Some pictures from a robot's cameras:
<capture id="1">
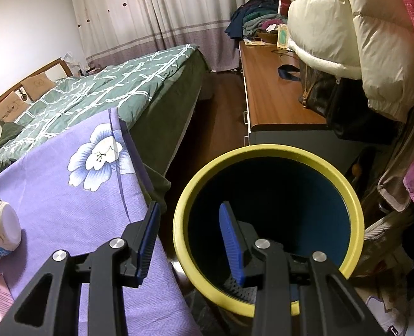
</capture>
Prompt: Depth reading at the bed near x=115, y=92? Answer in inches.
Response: Approximately 39.2 inches.

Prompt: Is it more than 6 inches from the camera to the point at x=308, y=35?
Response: Yep.

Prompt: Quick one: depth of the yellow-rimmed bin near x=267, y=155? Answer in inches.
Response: Approximately 10.9 inches.

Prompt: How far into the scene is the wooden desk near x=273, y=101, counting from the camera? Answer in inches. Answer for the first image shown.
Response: Approximately 24.4 inches.

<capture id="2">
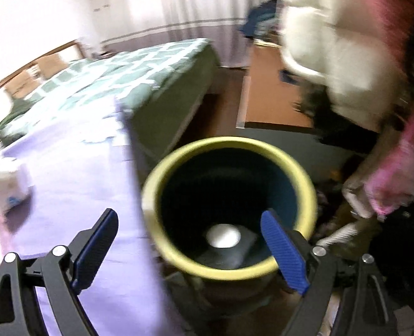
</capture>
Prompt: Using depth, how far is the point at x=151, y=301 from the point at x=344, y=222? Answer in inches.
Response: Approximately 20.8 inches.

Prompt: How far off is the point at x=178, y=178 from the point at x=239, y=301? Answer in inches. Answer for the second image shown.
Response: Approximately 13.2 inches.

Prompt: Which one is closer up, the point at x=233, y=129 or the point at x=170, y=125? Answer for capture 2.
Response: The point at x=170, y=125.

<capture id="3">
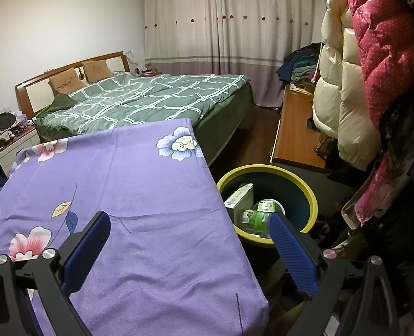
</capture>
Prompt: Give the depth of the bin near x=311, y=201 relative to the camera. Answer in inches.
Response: Approximately 15.0 inches.

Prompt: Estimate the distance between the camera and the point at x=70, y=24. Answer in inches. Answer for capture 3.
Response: Approximately 61.8 inches.

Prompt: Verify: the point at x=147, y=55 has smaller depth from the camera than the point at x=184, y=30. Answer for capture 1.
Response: Yep.

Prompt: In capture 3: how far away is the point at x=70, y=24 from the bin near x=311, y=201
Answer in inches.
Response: Approximately 122.3 inches.

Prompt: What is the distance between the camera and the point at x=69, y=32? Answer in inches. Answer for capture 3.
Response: Approximately 63.6 inches.

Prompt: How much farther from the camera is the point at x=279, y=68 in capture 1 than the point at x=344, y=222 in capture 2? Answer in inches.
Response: 13.4 inches.

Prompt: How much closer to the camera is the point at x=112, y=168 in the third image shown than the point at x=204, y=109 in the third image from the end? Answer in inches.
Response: 58.7 inches.

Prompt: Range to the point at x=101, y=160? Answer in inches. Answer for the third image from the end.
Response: Approximately 9.3 inches.

